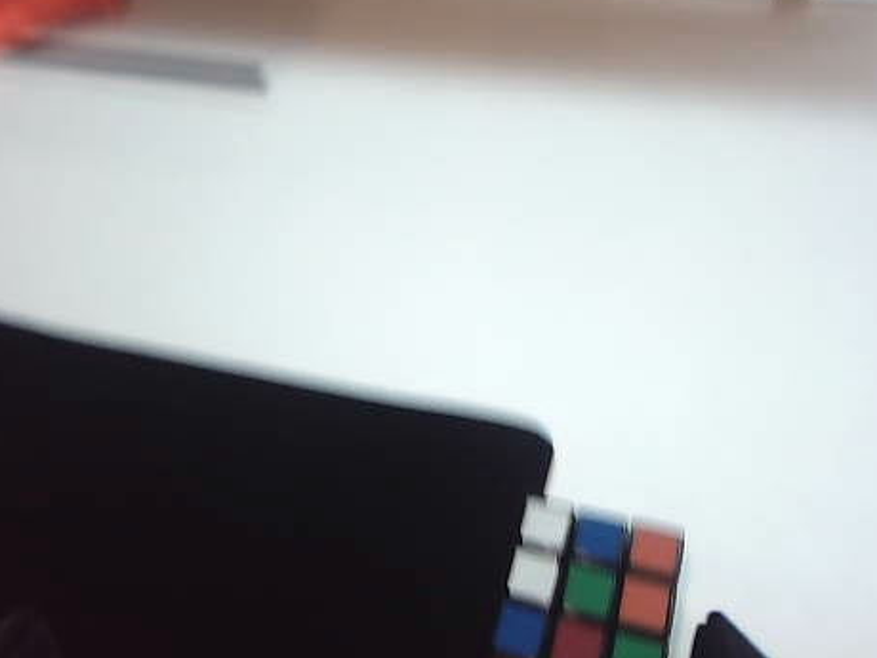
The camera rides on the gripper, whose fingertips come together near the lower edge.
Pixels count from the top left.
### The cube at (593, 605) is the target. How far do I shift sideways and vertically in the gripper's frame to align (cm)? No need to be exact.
Right by 5 cm; down by 15 cm.

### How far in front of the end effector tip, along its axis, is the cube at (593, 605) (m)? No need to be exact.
0.13 m.

